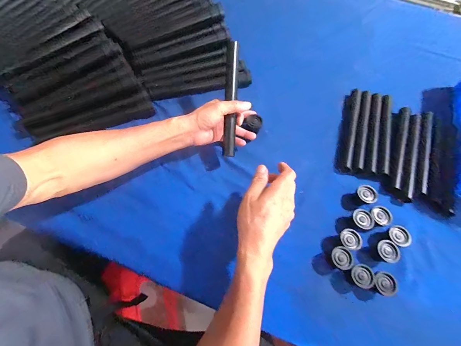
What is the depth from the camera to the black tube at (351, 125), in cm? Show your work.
Opposite edges: (355, 89), (347, 171)
Real size across the line of sight ≈ 18.3 cm
Apparent size = √((355 - 347)² + (171 - 89)²) = 82 px
Focal length ≈ 230 px
Distance from the camera = focal length · real size / apparent size = 230 · 18.3 / 82 = 51.3 cm
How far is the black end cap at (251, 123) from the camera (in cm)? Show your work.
Opposite edges: (244, 118), (261, 127)
Real size across the line of sight ≈ 4.2 cm
Apparent size = √((261 - 244)² + (127 - 118)²) = 19 px
Distance from the camera = focal length · real size / apparent size = 230 · 4.2 / 19 = 50.8 cm
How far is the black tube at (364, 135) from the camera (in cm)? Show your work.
Opposite edges: (367, 91), (360, 168)
Real size across the line of sight ≈ 17.3 cm
Apparent size = √((367 - 360)² + (168 - 91)²) = 77 px
Distance from the camera = focal length · real size / apparent size = 230 · 17.3 / 77 = 51.7 cm
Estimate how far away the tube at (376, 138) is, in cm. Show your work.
Opposite edges: (376, 93), (375, 173)
Real size across the line of sight ≈ 17.2 cm
Apparent size = √((376 - 375)² + (173 - 93)²) = 80 px
Distance from the camera = focal length · real size / apparent size = 230 · 17.2 / 80 = 49.5 cm
